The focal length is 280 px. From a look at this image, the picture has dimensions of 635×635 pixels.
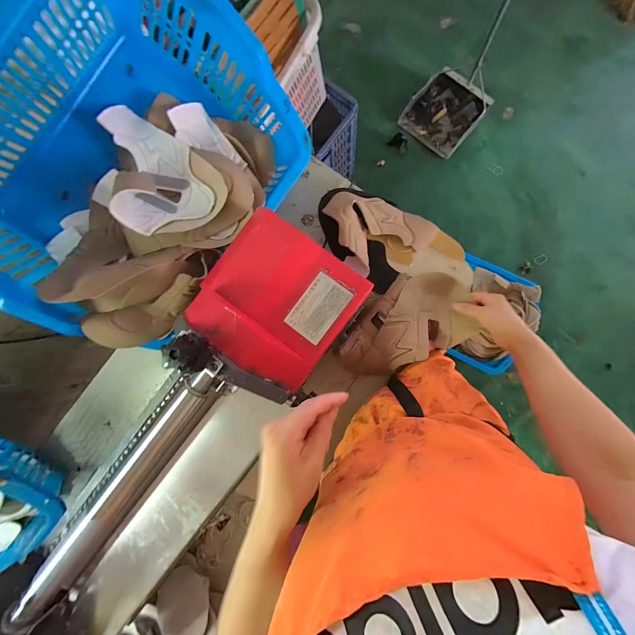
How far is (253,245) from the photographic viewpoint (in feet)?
1.402

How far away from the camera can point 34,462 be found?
600mm

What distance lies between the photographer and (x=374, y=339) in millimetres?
521

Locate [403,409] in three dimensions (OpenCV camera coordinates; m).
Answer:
(0.128, 0.136, 0.411)

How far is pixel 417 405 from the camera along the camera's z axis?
40.4 centimetres

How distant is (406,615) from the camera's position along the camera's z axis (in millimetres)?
165

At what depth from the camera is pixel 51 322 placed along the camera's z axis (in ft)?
1.393

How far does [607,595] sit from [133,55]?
0.843 m

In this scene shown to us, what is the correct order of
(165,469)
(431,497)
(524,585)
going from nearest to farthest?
(524,585) < (431,497) < (165,469)

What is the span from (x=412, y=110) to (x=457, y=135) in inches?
9.52

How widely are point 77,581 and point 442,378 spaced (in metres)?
0.646

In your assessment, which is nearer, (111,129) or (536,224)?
(111,129)

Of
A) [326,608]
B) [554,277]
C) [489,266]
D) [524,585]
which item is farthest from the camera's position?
[554,277]

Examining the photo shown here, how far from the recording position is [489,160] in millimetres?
1321

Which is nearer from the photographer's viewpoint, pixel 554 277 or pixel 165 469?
pixel 165 469

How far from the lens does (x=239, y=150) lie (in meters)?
0.538

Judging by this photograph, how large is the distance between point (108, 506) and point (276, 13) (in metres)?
1.104

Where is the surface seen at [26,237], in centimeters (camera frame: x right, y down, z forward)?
(-51.4, -14.0, 49.0)

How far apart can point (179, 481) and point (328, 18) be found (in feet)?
6.685

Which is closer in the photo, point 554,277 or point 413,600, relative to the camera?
point 413,600

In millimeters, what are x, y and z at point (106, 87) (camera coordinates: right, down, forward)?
(-380, -413, 498)

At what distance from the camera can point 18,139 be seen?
43.6 cm

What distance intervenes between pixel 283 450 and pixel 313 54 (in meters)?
1.033
